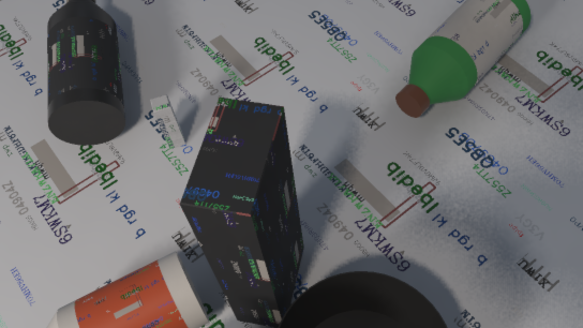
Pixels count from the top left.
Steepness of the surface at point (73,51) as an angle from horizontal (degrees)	2
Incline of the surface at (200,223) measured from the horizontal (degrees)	90
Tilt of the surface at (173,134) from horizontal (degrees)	90
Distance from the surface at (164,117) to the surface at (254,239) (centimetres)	24
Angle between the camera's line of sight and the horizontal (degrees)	58
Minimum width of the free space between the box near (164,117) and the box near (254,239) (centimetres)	13
